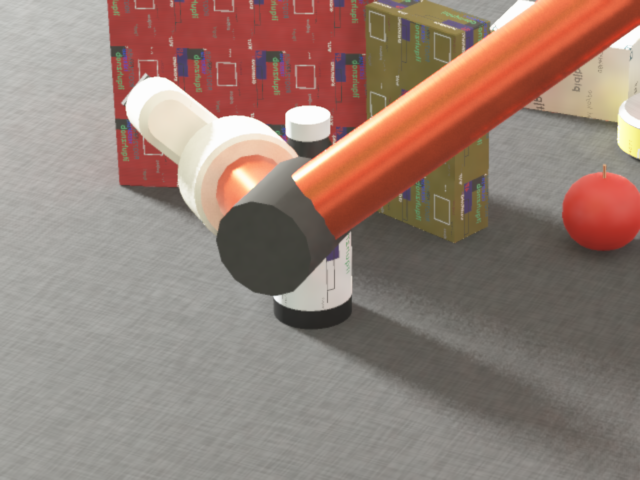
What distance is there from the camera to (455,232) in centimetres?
172.4

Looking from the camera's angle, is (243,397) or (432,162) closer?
(432,162)

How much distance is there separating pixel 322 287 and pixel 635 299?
22.8 centimetres

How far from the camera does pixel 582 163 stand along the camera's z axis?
1.850 metres

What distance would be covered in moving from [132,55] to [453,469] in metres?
0.493

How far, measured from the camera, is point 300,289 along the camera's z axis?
1601mm

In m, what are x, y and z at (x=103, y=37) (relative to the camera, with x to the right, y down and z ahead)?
(-0.199, -0.186, 2.115)

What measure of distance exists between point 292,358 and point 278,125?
0.886 ft

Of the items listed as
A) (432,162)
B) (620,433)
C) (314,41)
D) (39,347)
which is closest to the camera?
(432,162)

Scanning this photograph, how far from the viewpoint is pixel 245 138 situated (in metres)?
1.306

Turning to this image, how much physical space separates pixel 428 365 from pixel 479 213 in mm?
207

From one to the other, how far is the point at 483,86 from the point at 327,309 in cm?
41.3

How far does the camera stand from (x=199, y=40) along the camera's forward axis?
176.5 centimetres

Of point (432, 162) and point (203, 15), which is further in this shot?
point (203, 15)

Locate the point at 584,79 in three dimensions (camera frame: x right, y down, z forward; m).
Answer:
(0.220, -0.133, 1.915)

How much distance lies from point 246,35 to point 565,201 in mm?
275

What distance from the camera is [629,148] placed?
1.850 m

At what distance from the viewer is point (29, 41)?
211.0cm

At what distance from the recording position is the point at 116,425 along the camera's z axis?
150.5cm

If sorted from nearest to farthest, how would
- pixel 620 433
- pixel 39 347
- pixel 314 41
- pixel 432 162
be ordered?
pixel 432 162 < pixel 620 433 < pixel 39 347 < pixel 314 41

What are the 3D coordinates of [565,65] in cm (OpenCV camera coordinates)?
(13.1, -9.3, 123.2)

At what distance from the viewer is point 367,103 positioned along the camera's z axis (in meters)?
1.745
